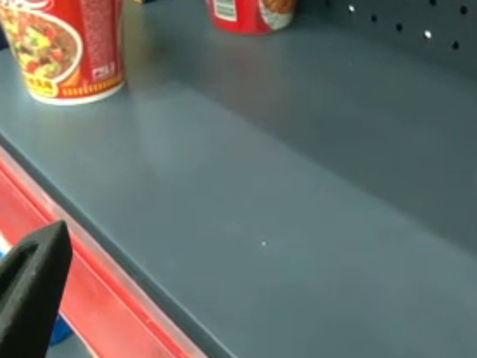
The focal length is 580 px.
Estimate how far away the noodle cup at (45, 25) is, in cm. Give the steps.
True size ≈ 7.1 cm
Edges: (2, 27), (121, 24)
Size in pixels = √((121 − 2)² + (27 − 24)²) = 119 px
Distance = focal length × true size ÷ size in pixels = 580 × 7.1 ÷ 119 = 34.6 cm
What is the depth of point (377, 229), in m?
0.292
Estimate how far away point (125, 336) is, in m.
0.261
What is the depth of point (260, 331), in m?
0.242
